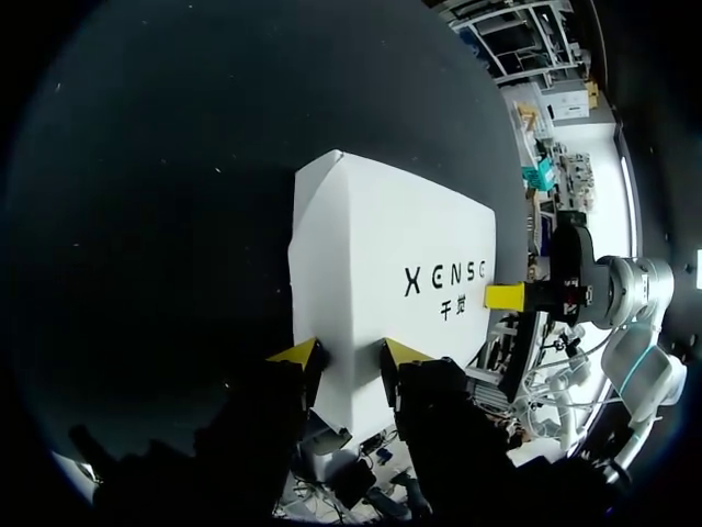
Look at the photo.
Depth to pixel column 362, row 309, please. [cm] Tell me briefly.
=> The distance between the lens and pixel column 362, row 309 is 9.6 cm.
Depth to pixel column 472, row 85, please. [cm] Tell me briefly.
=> The distance between the lens and pixel column 472, row 85 is 31.2 cm.
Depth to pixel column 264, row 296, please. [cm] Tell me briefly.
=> The distance between the lens and pixel column 264, row 296 is 11.4 cm.
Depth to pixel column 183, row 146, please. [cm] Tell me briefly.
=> The distance between the lens and pixel column 183, row 146 is 8.3 cm.
